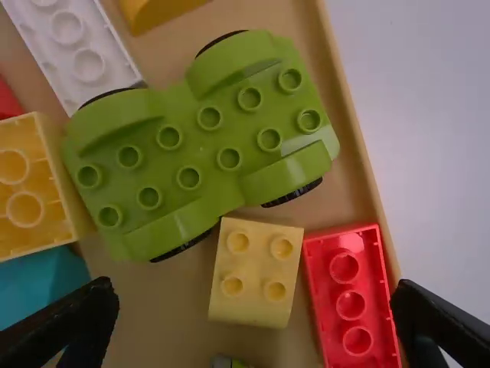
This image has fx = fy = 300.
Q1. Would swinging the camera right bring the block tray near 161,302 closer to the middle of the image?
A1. No

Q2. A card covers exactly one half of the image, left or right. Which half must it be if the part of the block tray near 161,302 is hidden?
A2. Left

